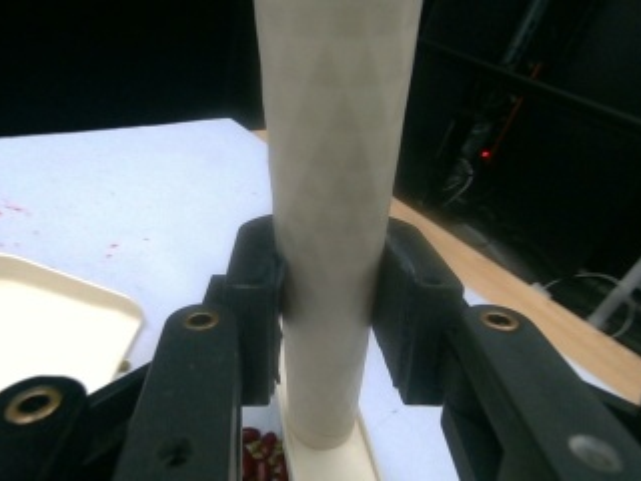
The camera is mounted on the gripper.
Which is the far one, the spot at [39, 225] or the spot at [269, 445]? the spot at [39, 225]
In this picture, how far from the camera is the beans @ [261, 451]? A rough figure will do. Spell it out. twenty-one centimetres
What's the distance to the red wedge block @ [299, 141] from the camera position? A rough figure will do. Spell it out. not in the image
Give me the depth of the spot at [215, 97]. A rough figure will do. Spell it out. one hundred twenty centimetres
